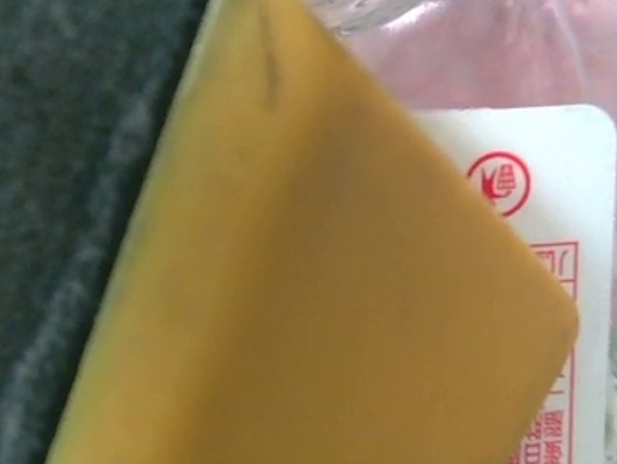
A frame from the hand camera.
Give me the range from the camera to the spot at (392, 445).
~2 inches
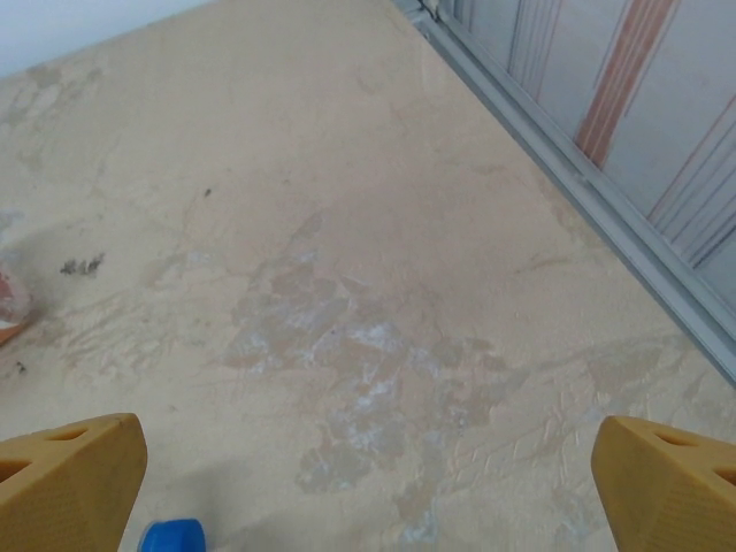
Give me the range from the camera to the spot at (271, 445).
~10 inches
